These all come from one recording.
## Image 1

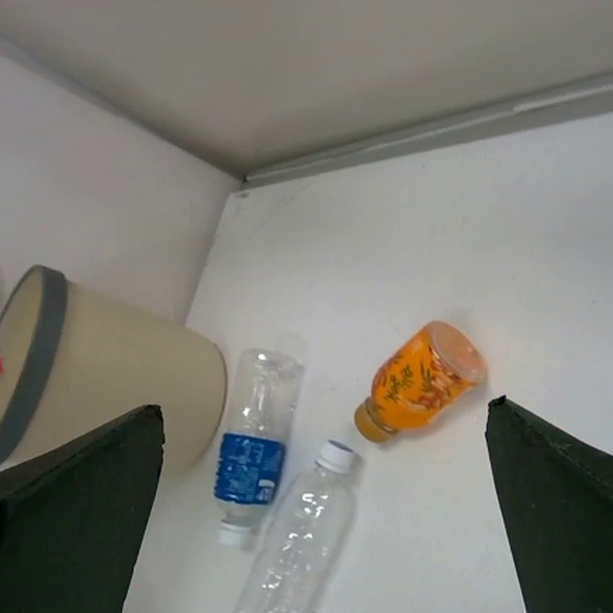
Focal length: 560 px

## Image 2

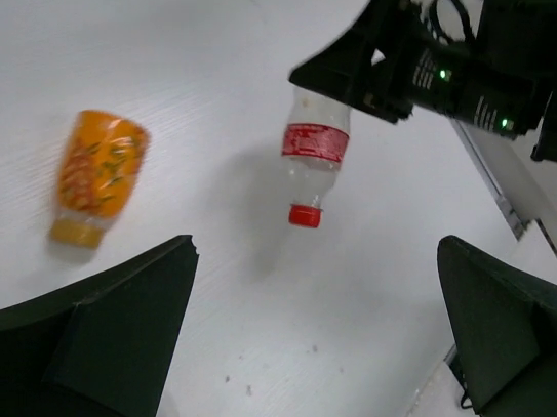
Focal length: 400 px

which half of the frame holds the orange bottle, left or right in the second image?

Left.

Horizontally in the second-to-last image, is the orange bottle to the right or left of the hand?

Right.

